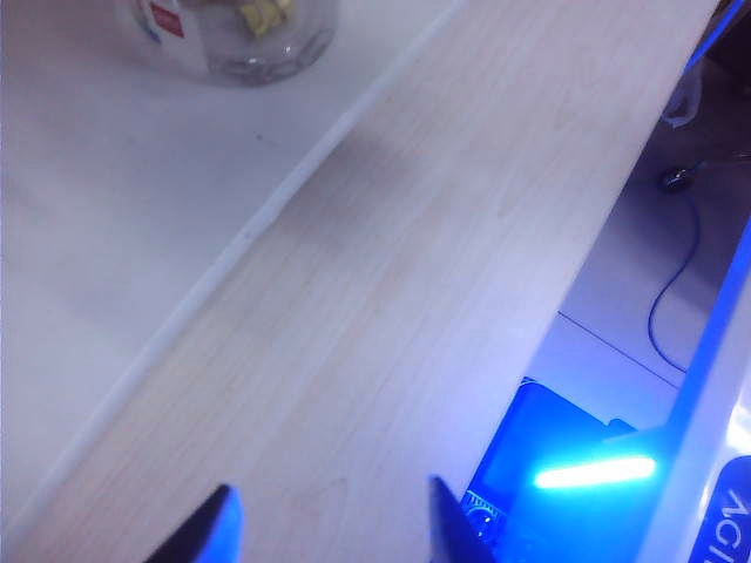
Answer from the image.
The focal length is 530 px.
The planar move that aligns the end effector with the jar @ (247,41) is 2.4 inches to the left and 2.2 inches up.
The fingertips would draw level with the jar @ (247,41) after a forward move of 8.7 inches.
